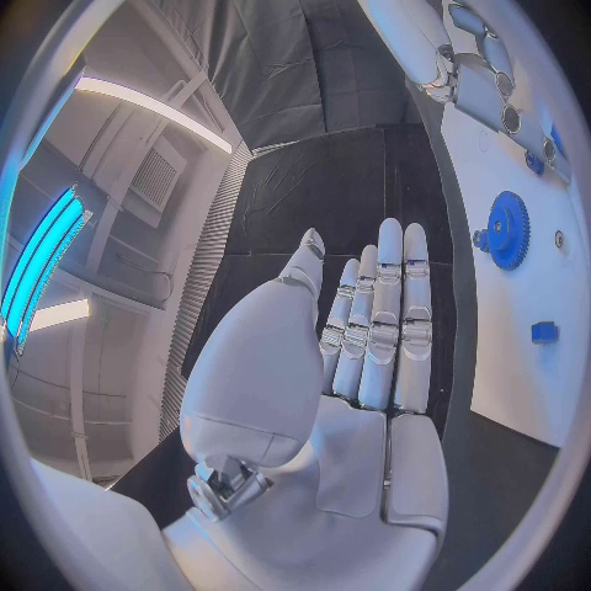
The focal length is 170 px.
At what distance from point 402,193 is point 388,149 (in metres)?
0.28

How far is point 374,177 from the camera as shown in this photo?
2.372ft

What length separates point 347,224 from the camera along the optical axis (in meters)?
0.74

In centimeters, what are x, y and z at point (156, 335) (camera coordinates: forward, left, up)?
(132.7, 142.8, -31.2)

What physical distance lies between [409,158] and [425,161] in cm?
8.8

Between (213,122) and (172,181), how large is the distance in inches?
37.87

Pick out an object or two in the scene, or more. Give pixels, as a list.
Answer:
- small blue block [544, 333]

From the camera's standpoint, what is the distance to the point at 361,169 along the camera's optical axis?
0.77 meters

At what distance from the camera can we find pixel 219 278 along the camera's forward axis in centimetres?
105.6

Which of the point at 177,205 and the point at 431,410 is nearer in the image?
the point at 431,410

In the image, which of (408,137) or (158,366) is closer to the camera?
(408,137)

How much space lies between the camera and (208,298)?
3.428ft

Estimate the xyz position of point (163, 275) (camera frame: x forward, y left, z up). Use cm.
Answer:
(144.9, 144.3, 18.7)

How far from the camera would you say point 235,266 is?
101.3cm

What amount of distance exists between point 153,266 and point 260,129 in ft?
5.39

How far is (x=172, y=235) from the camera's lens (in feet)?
4.97

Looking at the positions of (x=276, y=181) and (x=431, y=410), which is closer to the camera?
(x=431, y=410)

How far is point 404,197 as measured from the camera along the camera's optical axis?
0.63 meters
